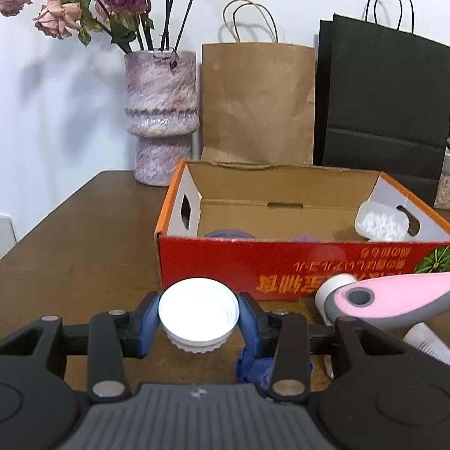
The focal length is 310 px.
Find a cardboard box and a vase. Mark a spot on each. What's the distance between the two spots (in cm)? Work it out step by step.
Cardboard box: pixel (278, 203), depth ~ 48.2 cm
Vase: pixel (161, 79), depth ~ 45.3 cm
Difference across the image ~ 27.4 cm
Depth difference = 48.2 - 45.3 = 2.9 cm
Distance = sqrt(difference across the image**2 + depth difference**2) = sqrt(27.4**2 + 2.9**2) = 27.6 cm
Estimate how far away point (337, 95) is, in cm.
43.8
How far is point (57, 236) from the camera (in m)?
0.393
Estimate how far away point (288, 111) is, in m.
0.498
